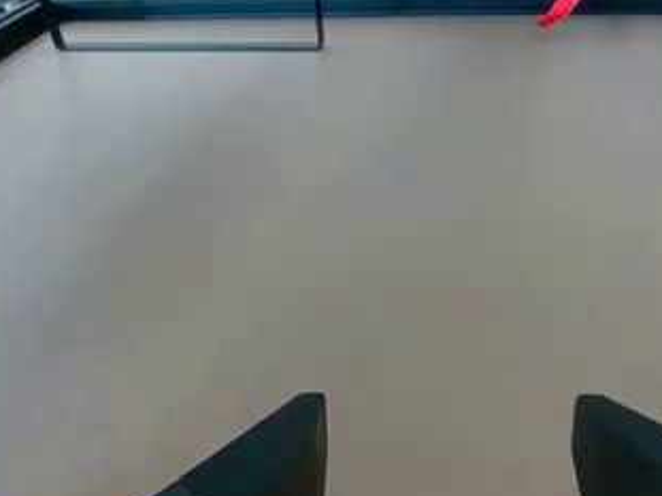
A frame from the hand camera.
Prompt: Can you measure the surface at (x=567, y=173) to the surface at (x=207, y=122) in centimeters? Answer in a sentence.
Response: The actual distance between the surface at (x=567, y=173) and the surface at (x=207, y=122) is close to 20.1 centimeters.

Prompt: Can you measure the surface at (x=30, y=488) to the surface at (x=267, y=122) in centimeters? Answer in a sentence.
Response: The actual distance between the surface at (x=30, y=488) and the surface at (x=267, y=122) is close to 24.1 centimeters.

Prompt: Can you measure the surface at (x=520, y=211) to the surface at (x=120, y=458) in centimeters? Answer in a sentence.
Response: The actual distance between the surface at (x=520, y=211) and the surface at (x=120, y=458) is close to 18.6 centimeters.

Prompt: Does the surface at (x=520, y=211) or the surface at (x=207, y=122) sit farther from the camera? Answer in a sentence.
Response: Between the surface at (x=520, y=211) and the surface at (x=207, y=122), the object deeper in the scene is the surface at (x=207, y=122).

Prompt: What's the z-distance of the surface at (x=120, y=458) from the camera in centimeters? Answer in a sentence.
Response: Measured from the camera, the surface at (x=120, y=458) is 20.9 centimeters away.

